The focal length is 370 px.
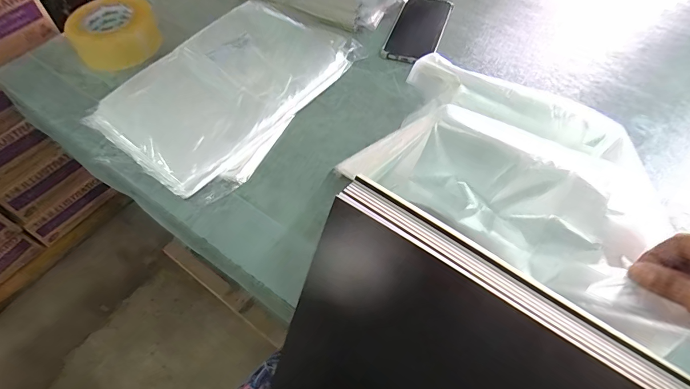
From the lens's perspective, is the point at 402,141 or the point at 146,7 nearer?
the point at 402,141

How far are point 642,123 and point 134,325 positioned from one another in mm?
1410

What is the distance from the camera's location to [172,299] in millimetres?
1239

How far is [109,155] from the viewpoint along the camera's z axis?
0.474 m

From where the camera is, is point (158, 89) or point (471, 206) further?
point (158, 89)

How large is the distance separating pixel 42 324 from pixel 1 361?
22.2cm

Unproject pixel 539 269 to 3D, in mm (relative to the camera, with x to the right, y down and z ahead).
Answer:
(163, 64, 329)

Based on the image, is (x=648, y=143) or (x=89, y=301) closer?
(x=648, y=143)

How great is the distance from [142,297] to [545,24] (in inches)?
53.48

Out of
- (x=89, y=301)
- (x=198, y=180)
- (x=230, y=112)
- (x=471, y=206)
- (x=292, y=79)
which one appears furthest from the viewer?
(x=89, y=301)

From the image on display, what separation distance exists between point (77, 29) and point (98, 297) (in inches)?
39.49

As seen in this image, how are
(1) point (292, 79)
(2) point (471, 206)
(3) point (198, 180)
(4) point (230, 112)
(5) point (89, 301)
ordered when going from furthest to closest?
(5) point (89, 301) → (1) point (292, 79) → (4) point (230, 112) → (3) point (198, 180) → (2) point (471, 206)

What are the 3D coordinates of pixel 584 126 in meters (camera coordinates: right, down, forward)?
(0.218, -0.062, 0.366)

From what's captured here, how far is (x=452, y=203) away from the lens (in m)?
0.380

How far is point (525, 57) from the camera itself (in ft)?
2.056

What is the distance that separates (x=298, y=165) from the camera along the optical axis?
19.12 inches

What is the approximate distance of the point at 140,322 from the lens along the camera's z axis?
120.3 cm

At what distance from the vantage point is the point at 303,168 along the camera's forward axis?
19.11 inches

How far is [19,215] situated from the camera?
3.558ft

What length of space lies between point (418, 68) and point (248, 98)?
228 millimetres

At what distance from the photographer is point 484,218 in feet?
1.207

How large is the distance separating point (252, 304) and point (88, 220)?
79.6 cm

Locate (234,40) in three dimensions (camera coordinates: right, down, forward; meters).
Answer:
(-0.181, -0.249, 0.601)
